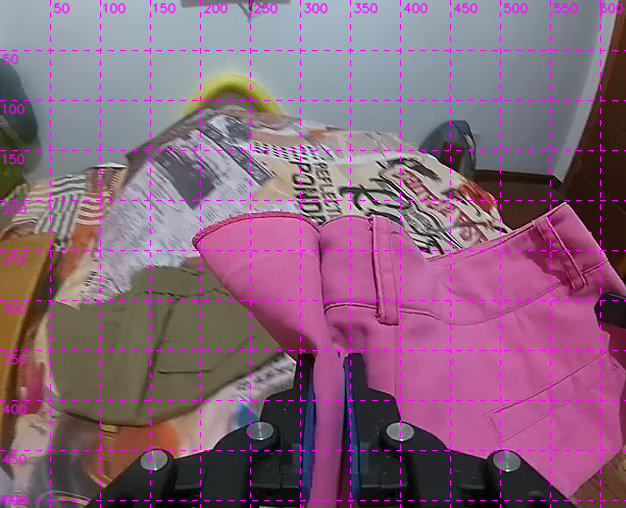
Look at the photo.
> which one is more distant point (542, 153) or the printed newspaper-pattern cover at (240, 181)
point (542, 153)
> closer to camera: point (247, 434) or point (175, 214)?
point (247, 434)
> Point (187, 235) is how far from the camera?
roughly 0.510 meters
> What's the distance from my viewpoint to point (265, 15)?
roughly 1.099 meters
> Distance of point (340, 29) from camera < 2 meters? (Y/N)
Y
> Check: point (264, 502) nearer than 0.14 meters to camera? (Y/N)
Y
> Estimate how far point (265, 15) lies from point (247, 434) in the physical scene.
roughly 1.427 meters
